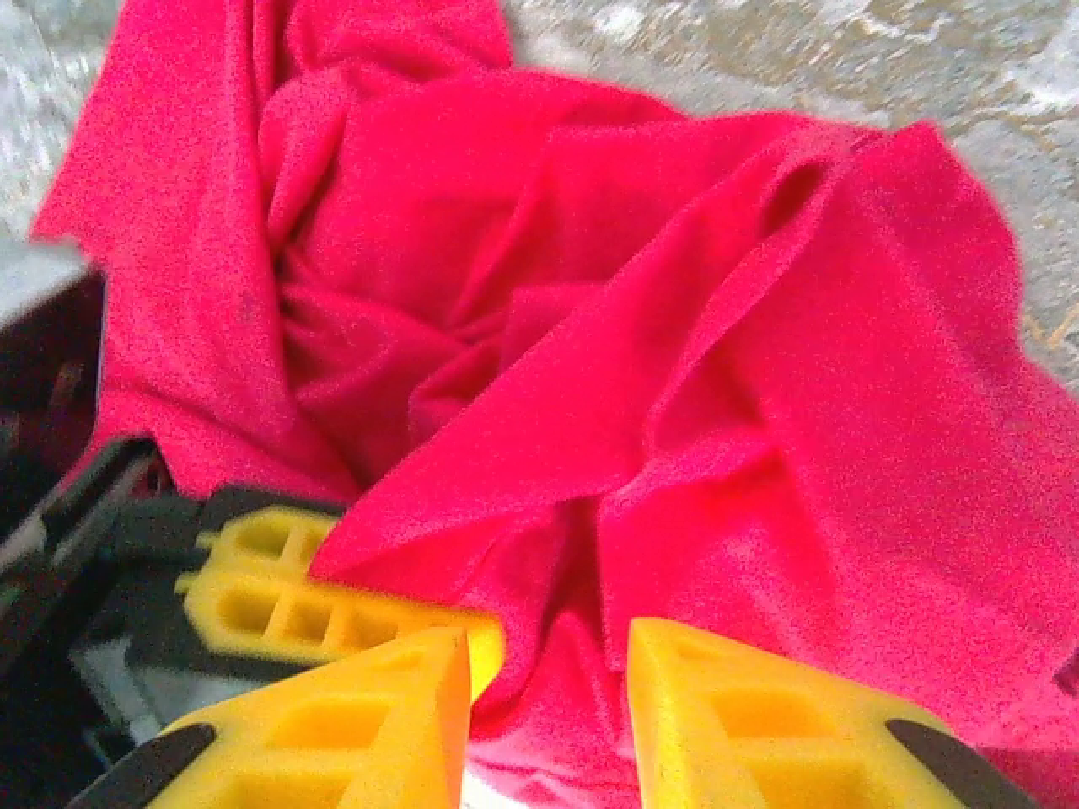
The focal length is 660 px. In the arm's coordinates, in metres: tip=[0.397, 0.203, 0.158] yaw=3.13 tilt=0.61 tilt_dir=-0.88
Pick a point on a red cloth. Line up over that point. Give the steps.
Red cloth: at (631, 358)
Spot straight below the gripper: (645, 573)
Gap right in the image ≈ -0.001 m
Gap up in the image ≈ 0.045 m
Image right, in the arm's axes = (cos(yaw), sin(yaw)) = (cos(3.13), sin(3.13)) = (-1.000, 0.012)
Image up, in the arm's axes = (-sin(yaw), cos(yaw)) = (-0.012, -1.000)
Move = gap right · image right + gap up · image up = -0.001 · (-1.000, 0.012) + 0.045 · (-0.012, -1.000) = (0.000, -0.045) m
New position = tip + move = (0.397, 0.203) + (0.000, -0.045) = (0.397, 0.158) m
Distance to move = √(0.000² + (-0.045)²) = 0.045 m
Lined up to begin with (within 0.02 m)? 0.045 ≥ 0.02, so no
